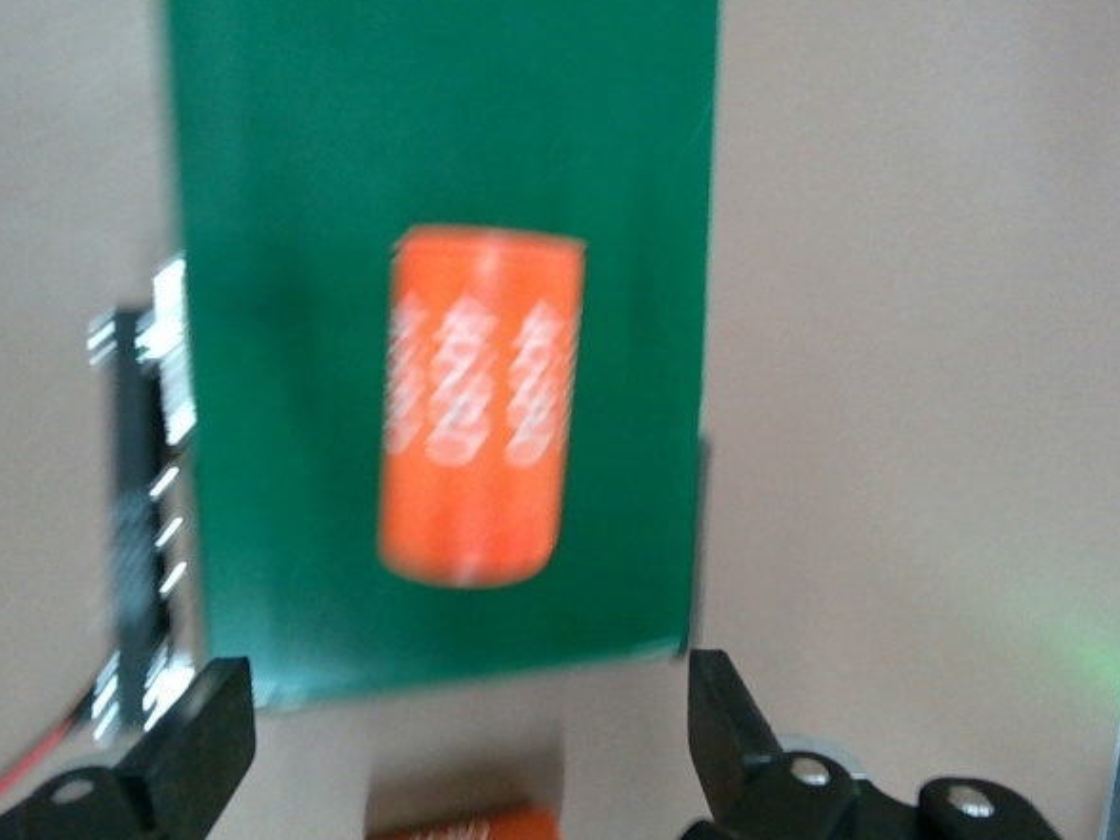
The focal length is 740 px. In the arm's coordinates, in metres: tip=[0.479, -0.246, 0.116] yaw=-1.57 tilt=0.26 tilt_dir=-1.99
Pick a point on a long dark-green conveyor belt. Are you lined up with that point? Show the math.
Long dark-green conveyor belt: at (442, 119)
Where the gripper would land: (417, 493)
Offset right in the picture ≈ 0.005 m
Offset up in the picture ≈ 0.126 m
Picture right, in the arm's axes = (cos(yaw), sin(yaw)) = (cos(-1.57), sin(-1.57)) = (0.001, -1.000)
Picture up, in the arm's axes = (-sin(yaw), cos(yaw)) = (1.000, 0.001)
Move = offset right × picture right + offset up × picture up = 0.005 × (0.001, -1.000) + 0.126 × (1.000, 0.001) = (0.126, -0.005) m
Target = tip + move = (0.479, -0.246) + (0.126, -0.005) = (0.605, -0.251) m
Length of the move = √(0.126² + (-0.005)²) = 0.126 m
Lined up (within 0.02 m)? 0.126 ≥ 0.02, so no
